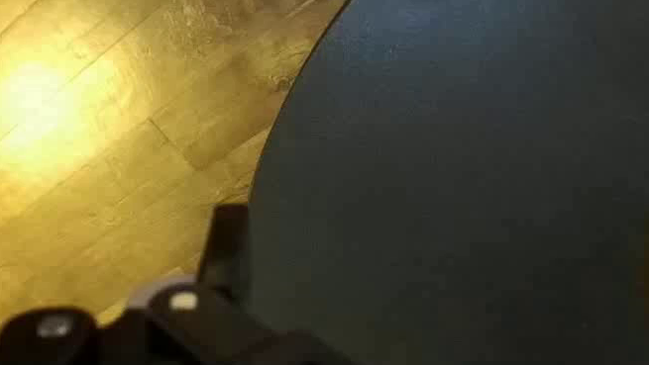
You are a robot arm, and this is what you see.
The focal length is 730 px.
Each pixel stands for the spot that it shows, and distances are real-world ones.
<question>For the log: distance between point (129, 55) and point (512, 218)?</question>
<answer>1084mm</answer>
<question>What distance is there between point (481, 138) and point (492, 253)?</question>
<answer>102mm</answer>
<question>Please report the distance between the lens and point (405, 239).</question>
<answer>581mm</answer>
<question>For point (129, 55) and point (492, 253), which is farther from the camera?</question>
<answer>point (129, 55)</answer>
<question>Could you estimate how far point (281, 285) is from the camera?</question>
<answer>626mm</answer>
